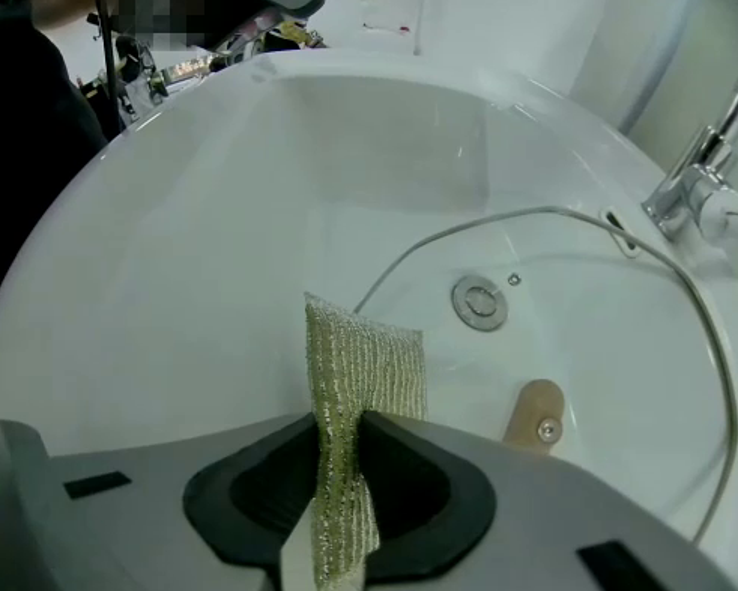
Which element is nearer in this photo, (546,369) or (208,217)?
(208,217)

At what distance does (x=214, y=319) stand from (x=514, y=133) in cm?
41.1

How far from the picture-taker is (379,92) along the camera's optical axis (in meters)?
0.271

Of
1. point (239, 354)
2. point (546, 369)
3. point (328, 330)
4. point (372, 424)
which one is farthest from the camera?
point (546, 369)

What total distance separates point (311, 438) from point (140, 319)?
138mm

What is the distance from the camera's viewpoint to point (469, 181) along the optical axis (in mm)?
322

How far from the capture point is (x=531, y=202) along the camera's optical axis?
0.780 ft

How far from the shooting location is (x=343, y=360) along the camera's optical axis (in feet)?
0.362

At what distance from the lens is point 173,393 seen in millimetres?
117

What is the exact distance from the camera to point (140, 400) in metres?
0.096

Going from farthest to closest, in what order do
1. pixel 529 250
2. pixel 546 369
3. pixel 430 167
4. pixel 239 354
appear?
1. pixel 430 167
2. pixel 529 250
3. pixel 546 369
4. pixel 239 354

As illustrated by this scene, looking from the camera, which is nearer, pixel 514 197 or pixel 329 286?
pixel 329 286

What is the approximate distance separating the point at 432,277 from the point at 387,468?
0.197 metres

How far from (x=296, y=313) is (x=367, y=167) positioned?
0.797ft

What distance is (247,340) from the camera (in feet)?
0.531

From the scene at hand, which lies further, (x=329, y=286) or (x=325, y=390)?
(x=329, y=286)

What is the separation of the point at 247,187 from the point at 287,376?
18.9 centimetres

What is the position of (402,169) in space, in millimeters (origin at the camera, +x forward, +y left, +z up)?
(321, -53, 191)

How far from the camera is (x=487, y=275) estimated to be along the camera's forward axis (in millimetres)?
253

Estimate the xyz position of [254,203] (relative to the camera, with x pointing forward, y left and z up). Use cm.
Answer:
(20.3, 11.3, 9.4)

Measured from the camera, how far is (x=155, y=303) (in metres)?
0.119

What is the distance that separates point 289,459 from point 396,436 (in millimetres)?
42

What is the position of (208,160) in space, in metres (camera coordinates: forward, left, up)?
(0.168, 0.151, 0.132)
